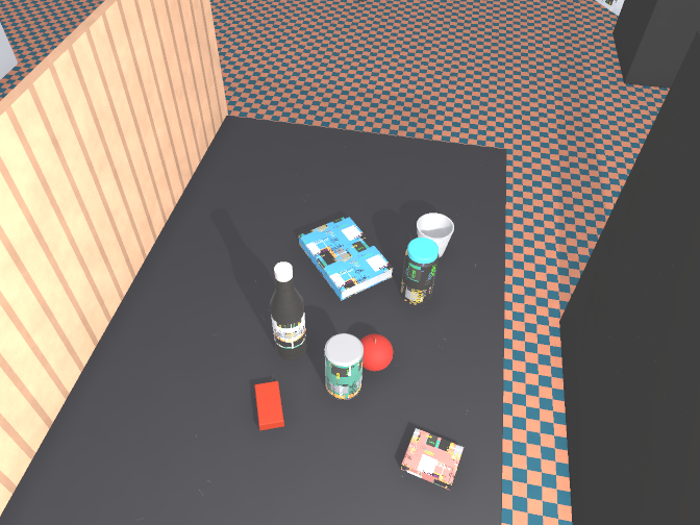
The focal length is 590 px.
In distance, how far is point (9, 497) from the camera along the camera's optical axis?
0.94 m

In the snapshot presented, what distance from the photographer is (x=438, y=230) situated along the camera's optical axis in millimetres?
1314

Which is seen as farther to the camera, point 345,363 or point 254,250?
point 254,250

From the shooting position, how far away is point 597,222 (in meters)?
2.40

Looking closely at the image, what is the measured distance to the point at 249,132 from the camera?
1602 mm

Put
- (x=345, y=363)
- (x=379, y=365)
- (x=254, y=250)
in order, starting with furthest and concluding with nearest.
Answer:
(x=254, y=250) → (x=379, y=365) → (x=345, y=363)

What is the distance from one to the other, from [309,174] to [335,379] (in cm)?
64.0

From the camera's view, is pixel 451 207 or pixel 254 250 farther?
pixel 451 207

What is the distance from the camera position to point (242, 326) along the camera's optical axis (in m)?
1.17

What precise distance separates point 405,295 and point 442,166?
463 millimetres

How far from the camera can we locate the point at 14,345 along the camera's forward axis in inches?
35.11

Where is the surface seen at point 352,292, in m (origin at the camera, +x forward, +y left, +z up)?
(1.226, -0.005, -0.062)

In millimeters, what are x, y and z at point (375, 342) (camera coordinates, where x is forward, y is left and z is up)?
(1072, -46, -145)

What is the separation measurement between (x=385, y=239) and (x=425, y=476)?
55.3 centimetres

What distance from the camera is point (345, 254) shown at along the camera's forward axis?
1268mm

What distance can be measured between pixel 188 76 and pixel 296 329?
2.279 ft

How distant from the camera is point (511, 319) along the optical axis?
6.766ft

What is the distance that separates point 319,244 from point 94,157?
483mm

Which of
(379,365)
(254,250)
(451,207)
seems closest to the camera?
(379,365)

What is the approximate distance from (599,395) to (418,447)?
77.7 cm

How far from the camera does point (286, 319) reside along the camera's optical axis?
1.02 meters

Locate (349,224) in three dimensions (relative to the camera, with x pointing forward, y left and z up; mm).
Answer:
(1330, 1, 86)
